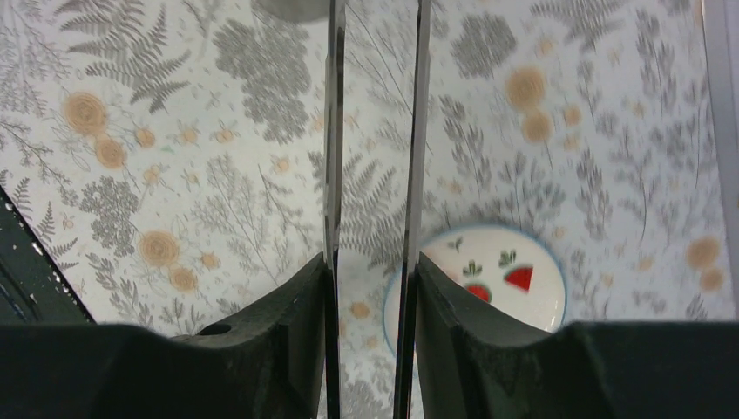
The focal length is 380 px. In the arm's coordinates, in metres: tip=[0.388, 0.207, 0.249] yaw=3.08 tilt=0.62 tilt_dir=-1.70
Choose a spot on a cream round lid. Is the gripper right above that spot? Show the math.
Cream round lid: at (488, 257)
Spot straight below the gripper: (362, 170)
Error right in the image ≈ 0.136 m
Error up in the image ≈ -0.095 m
Image right, in the arm's axes = (cos(yaw), sin(yaw)) = (cos(3.08), sin(3.08)) = (-0.998, 0.062)
Image up, in the arm's axes = (-sin(yaw), cos(yaw)) = (-0.062, -0.998)
Move = error right * image right + error up * image up = 0.136 * (-0.998, 0.062) + (-0.095) * (-0.062, -0.998) = (-0.130, 0.103) m
Goal = tip + move = (0.388, 0.207) + (-0.130, 0.103) = (0.258, 0.310) m
Length of the move = sqrt((-0.130)^2 + 0.103^2) = 0.166 m
Lined up (within 0.02 m)? 0.166 >= 0.02, so no
